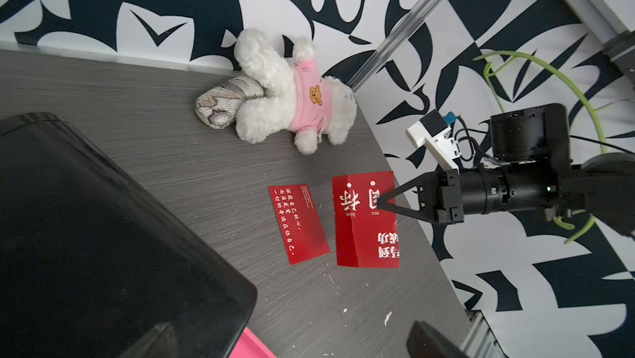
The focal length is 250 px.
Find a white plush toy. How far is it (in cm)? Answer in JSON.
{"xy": [307, 103], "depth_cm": 50.9}
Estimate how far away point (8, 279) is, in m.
0.130
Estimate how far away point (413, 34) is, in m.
0.696
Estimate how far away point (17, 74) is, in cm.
32.9
